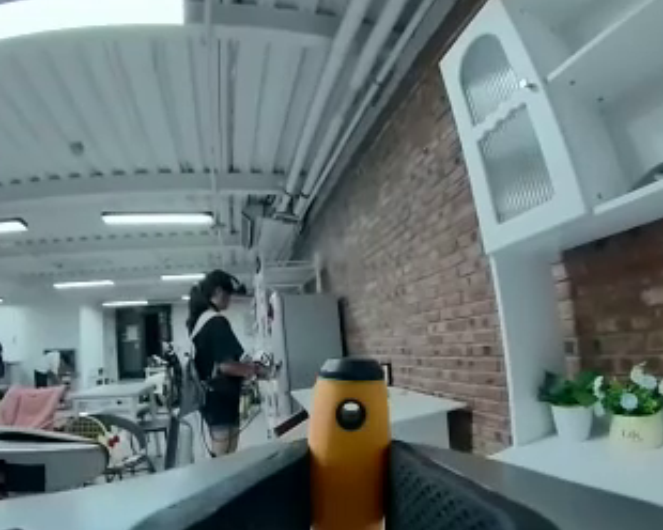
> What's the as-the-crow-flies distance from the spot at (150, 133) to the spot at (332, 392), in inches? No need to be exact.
roughly 123 inches
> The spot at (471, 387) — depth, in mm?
Roughly 1263 millimeters.
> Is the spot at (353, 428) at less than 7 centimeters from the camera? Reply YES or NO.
NO.
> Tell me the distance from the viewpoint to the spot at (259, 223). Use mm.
I'd say 3979 millimeters.
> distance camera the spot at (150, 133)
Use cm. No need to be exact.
About 253 centimeters from the camera.
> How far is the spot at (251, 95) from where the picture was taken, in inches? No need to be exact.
It's about 90 inches away.
